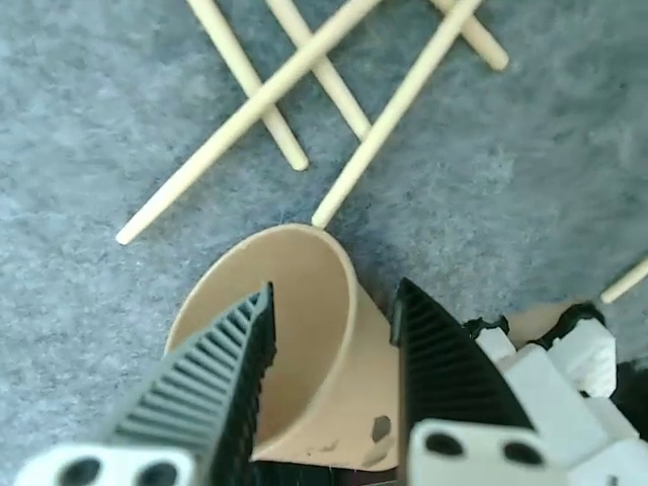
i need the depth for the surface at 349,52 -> approximately 13.6 cm
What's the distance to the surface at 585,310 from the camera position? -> approximately 24.5 cm
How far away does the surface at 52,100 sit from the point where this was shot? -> approximately 12.5 cm
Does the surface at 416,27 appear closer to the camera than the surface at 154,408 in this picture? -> nope
